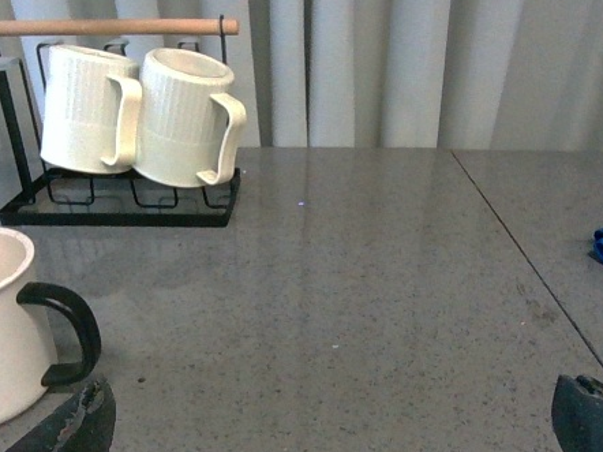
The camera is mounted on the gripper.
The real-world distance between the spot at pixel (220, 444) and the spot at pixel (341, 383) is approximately 8 centimeters.
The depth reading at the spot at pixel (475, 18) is 69 centimeters.
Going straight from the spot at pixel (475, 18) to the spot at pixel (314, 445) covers 59 centimeters.
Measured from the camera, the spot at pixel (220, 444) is 28 centimeters away.
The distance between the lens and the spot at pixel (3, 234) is 31 centimeters.
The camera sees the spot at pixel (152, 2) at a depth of 65 centimeters.
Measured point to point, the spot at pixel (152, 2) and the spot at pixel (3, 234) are 44 centimeters apart.
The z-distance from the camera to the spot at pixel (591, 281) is 44 centimeters.
